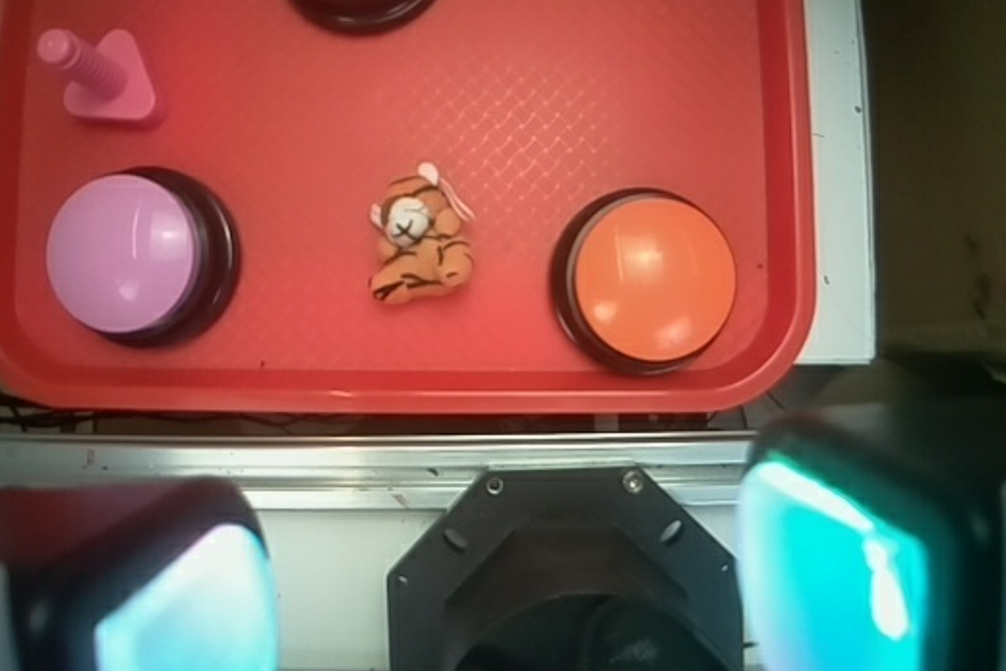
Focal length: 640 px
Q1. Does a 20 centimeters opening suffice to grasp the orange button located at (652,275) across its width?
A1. Yes.

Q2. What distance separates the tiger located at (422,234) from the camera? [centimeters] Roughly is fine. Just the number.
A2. 28

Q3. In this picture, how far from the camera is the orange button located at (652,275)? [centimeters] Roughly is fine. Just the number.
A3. 28

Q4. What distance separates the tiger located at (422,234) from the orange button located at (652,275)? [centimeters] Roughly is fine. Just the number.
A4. 10

